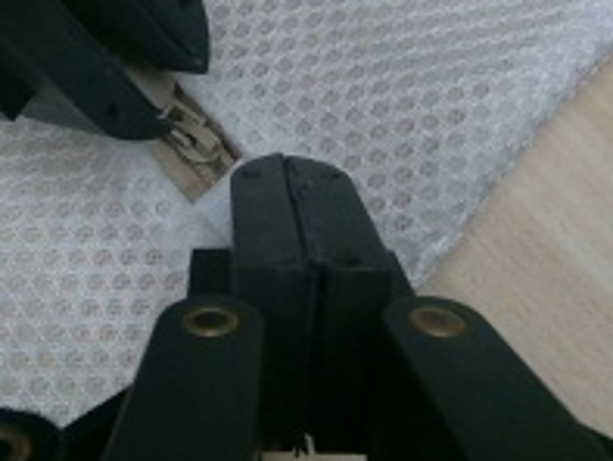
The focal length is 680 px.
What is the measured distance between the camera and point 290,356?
0.072m

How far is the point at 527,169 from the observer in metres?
0.123

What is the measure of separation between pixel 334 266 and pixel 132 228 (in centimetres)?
3.9

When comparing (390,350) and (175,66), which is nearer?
(390,350)

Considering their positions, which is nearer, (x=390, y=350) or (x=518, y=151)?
(x=390, y=350)

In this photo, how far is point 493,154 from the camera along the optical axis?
12.0 centimetres

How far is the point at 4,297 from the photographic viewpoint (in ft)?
0.308

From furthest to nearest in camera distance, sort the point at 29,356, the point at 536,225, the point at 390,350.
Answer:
the point at 536,225 > the point at 29,356 > the point at 390,350

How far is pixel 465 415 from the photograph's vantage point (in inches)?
2.23

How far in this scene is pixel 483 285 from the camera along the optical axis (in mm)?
119

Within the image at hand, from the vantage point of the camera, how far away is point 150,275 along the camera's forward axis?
97 mm

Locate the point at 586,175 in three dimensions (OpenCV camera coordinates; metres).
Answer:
(0.049, -0.010, 0.125)

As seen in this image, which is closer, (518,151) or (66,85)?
(66,85)

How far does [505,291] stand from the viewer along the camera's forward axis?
0.393 feet

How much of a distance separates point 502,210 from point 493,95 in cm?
2.2

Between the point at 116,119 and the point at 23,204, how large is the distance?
2.0 centimetres

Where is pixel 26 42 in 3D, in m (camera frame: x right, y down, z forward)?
(-0.033, -0.022, 0.075)

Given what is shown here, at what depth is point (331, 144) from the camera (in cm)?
10.4

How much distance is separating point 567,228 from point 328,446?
0.224ft

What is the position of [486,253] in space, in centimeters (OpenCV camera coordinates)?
(3.0, 0.4, 12.0)

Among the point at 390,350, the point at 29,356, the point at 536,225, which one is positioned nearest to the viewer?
the point at 390,350

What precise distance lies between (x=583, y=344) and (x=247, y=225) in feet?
0.230
